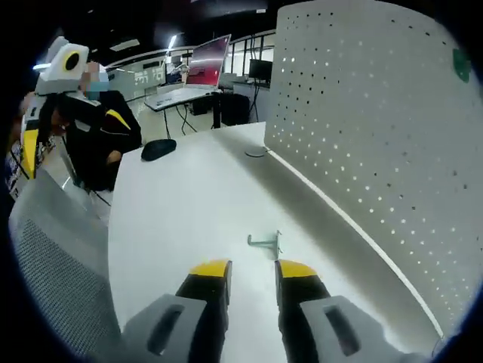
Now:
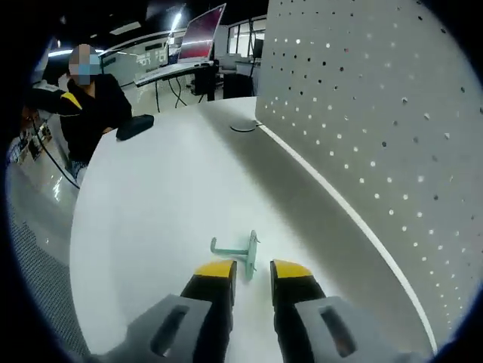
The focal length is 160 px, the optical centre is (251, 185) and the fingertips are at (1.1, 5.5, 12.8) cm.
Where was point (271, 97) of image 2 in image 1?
[278, 129]
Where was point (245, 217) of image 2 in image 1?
[267, 222]
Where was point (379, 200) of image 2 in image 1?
[373, 213]
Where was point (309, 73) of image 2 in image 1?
[311, 100]
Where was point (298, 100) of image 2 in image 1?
[301, 132]
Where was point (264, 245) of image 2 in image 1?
[285, 239]
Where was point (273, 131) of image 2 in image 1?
[280, 155]
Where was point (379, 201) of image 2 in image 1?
[374, 214]
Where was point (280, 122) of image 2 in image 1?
[286, 150]
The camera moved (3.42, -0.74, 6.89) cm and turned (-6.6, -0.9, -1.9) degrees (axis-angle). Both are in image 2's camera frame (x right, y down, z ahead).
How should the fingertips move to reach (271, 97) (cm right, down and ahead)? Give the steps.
In image 1: (278, 129)
Lens distortion: large, but it has little effect on this depth
With the camera's turn undone = (278, 129) rotated by (6.6, 0.9, 1.9) degrees = (284, 108)
Disparity in x = 284 - 271 = 13 px
Pixels from centre = 284 - 251 = 33 px
Depth = (focal length × move right - pixels from centre × move ahead) / disparity = (160 × 3.42 - 33 × 6.89) / 13 = (547.2 - 227.37) / 13 = 319.83 / 13 = 24.6 cm
Right of the camera ≈ 3.5 cm
Down from the camera ≈ -15.2 cm
Offset = (right, down, depth) - fingertips = (3.5, -15.2, 24.6) - (1.1, 5.5, 12.8) = (2.4, -20.7, 11.8) cm
Between the fingers? no
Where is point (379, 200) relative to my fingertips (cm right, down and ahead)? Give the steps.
In image 1: (373, 213)
Lens distortion: too large to triangulate
Estimated depth ≈ 13.3 cm
Right of the camera ≈ 14.0 cm
Down from the camera ≈ 1.6 cm
Offset = (right, down, depth) - fingertips = (14.0, 1.6, 13.3) - (1.1, 5.5, 12.8) = (12.9, -3.9, 0.5) cm
Between the fingers? no
